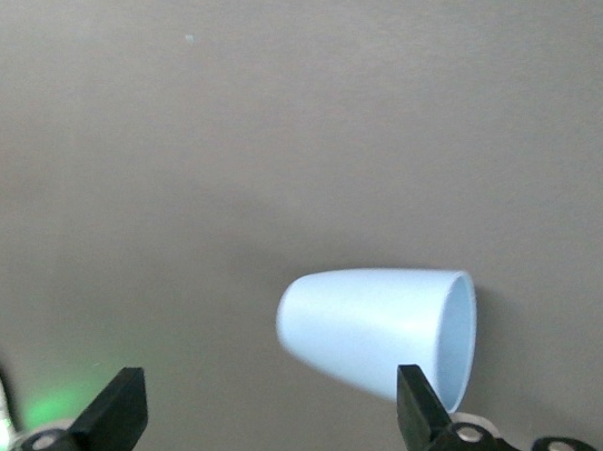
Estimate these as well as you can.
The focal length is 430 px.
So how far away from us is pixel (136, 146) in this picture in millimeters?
411

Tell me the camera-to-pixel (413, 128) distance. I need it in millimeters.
282

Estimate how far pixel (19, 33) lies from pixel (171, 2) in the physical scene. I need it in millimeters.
248

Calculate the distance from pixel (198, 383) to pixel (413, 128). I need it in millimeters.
285

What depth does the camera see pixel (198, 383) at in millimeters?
386

